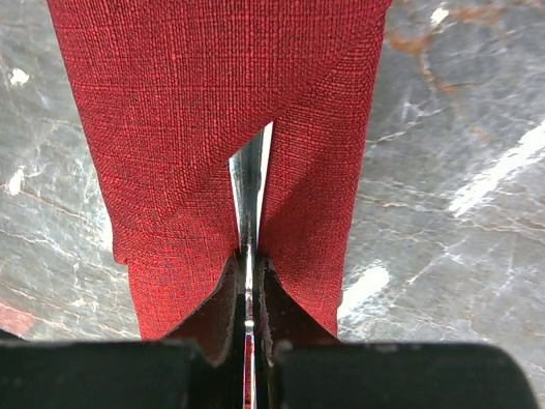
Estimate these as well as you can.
the point at column 449, row 21 range from camera - 10 centimeters.
camera depth of the point at column 108, row 239 - 19 centimeters.
the point at column 108, row 239 → the point at column 56, row 264 length - 5 centimeters.
depth reading for the point at column 392, row 8 - 10 centimeters.
